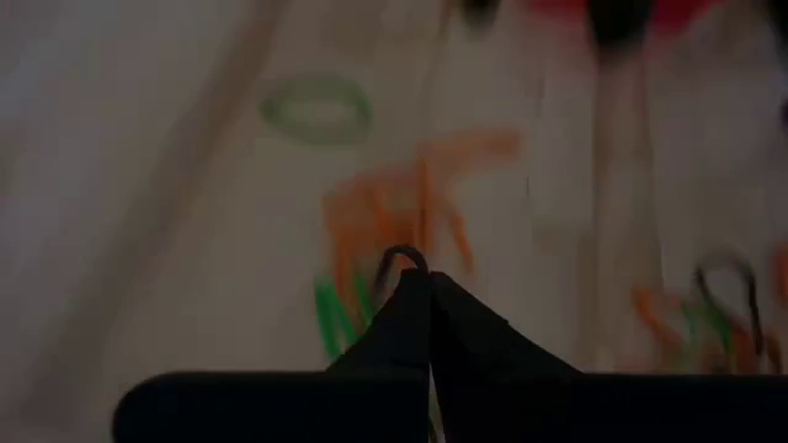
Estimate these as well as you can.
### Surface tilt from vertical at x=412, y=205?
About 88°

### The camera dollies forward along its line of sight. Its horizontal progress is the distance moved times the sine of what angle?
About 27°

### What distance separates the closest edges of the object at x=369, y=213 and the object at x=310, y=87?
About 24 mm

